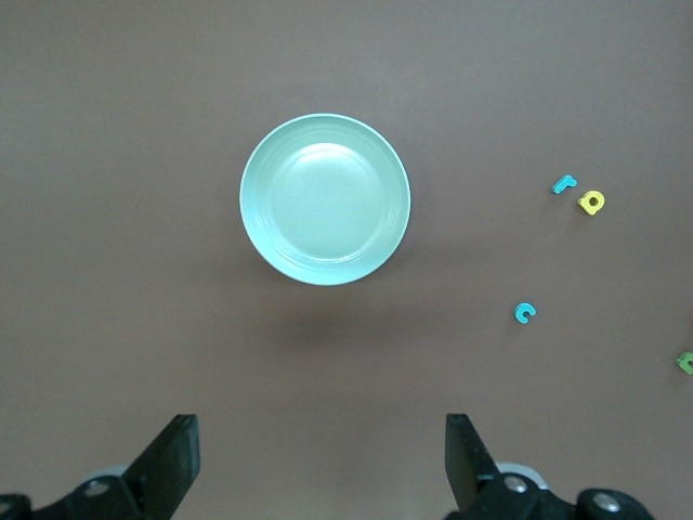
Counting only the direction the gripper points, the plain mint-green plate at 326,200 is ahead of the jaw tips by 35.1cm.
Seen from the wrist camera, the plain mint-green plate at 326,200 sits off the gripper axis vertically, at 10.8cm up.
